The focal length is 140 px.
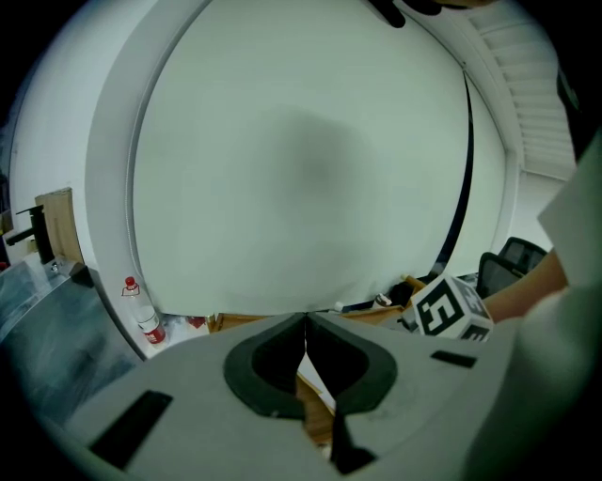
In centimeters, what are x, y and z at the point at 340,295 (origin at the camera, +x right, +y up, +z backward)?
(19.7, -26.7, -63.6)

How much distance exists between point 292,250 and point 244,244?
0.162m

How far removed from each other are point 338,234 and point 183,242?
20.98 inches

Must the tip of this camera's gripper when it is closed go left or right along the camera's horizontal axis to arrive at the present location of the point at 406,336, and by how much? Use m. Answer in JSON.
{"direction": "right", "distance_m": 0.049}

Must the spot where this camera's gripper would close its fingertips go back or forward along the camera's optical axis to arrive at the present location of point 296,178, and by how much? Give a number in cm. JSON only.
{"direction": "forward", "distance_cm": 30.2}

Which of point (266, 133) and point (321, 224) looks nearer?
point (266, 133)

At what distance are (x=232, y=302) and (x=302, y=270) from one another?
0.306 metres

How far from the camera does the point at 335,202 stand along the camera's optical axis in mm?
468

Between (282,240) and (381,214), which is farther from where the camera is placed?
(381,214)

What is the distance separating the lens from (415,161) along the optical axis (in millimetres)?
484

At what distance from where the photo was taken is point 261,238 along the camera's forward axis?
1.468ft

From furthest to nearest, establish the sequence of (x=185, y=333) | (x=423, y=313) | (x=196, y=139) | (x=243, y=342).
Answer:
1. (x=185, y=333)
2. (x=196, y=139)
3. (x=423, y=313)
4. (x=243, y=342)

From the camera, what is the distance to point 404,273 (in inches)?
29.43

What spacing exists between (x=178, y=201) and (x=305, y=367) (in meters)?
0.710

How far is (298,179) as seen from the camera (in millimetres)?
414

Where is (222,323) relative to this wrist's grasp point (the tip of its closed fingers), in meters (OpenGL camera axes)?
(-0.208, -0.165, -0.198)

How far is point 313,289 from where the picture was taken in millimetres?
577

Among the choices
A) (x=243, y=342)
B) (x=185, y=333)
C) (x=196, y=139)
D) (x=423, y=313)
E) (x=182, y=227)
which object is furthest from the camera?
(x=185, y=333)

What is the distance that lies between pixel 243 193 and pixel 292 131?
23.6 cm

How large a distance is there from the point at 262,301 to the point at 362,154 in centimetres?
66.7

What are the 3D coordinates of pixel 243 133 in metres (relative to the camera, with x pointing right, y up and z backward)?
(-0.160, 0.301, -0.330)

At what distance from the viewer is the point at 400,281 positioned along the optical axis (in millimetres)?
761

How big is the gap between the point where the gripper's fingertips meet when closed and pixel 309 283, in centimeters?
46.7

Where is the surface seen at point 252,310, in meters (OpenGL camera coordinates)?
(-0.196, -0.295, -0.536)

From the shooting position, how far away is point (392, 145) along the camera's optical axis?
0.436 meters

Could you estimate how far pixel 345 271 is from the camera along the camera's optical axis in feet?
1.930

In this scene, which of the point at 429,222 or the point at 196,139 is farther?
the point at 429,222
